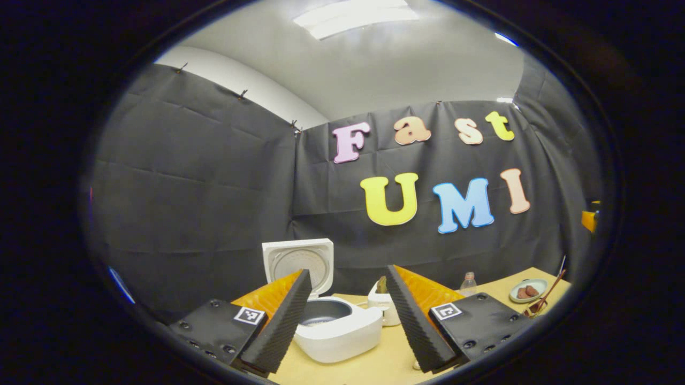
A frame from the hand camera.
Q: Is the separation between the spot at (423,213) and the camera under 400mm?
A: no
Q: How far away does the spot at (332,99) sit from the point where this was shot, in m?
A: Roughly 2.523m.
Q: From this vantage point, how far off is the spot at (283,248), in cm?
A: 53.7cm.
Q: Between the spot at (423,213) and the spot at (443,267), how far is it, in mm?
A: 401mm or so.
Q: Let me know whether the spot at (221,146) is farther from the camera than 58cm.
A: yes
